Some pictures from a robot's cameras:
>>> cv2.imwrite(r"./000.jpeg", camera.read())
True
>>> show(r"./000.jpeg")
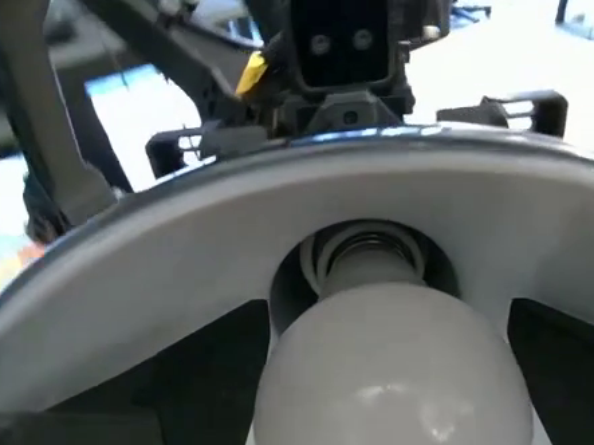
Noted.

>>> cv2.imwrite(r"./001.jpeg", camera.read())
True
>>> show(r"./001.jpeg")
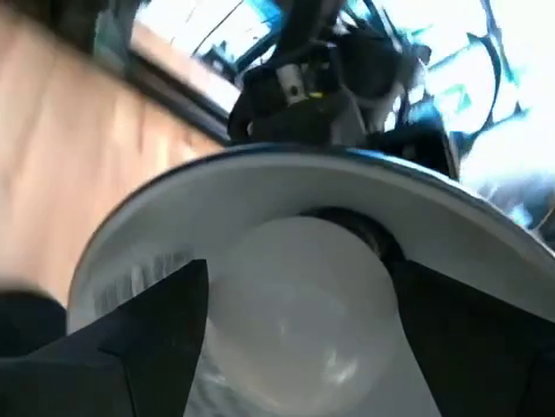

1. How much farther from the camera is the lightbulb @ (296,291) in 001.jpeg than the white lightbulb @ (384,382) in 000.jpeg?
3.9 centimeters
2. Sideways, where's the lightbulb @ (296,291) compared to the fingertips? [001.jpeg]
Left 0.3 centimeters
